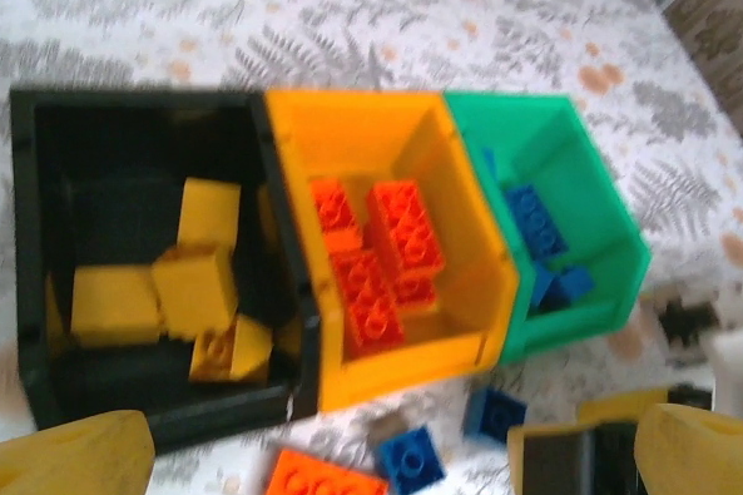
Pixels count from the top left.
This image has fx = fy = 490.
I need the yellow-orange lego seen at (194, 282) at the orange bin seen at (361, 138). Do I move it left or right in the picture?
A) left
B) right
B) right
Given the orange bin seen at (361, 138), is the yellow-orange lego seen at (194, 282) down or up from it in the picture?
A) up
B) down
B) down
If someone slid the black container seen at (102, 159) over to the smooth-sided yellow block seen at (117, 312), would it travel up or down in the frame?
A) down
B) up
A) down
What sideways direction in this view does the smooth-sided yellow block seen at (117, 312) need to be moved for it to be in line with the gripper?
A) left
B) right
B) right
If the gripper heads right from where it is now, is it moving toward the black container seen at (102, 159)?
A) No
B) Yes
A) No
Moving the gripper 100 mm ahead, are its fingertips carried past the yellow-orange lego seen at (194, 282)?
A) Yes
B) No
B) No
